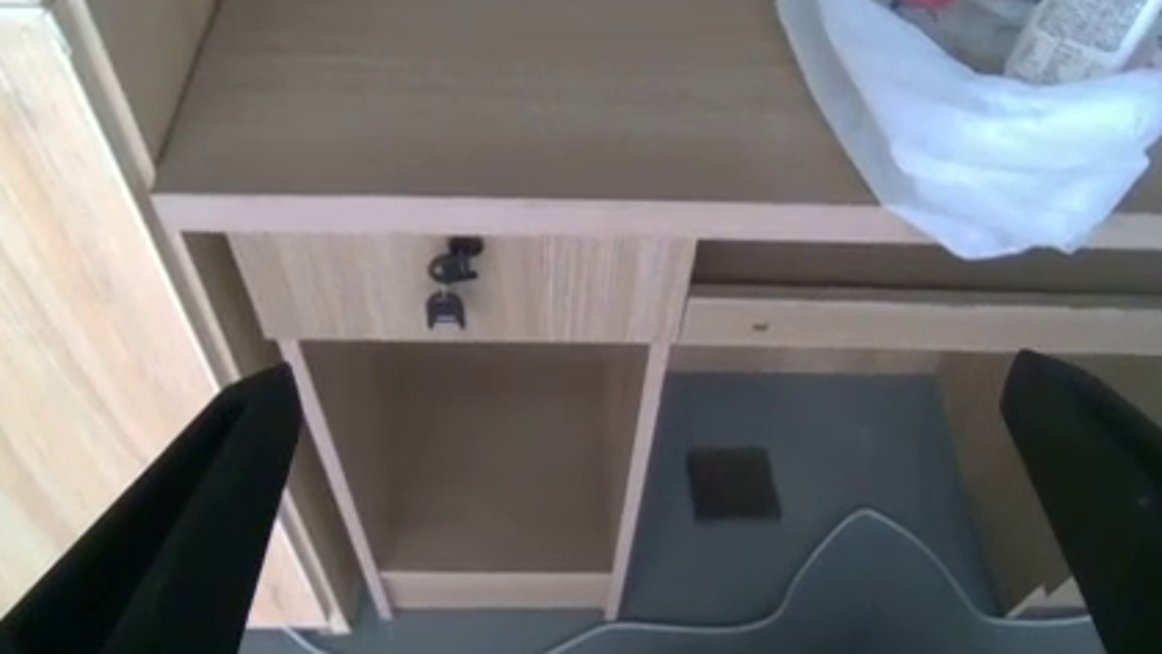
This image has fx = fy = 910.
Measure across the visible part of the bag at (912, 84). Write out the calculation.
Physical size: about 23.3 cm
Edges: (782, 19), (1127, 192)
Apparent size = sqrt((1127 - 782)^2 + (192 - 19)^2) = 386 px
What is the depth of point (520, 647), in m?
1.108
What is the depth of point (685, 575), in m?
1.165
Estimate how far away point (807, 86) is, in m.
0.599
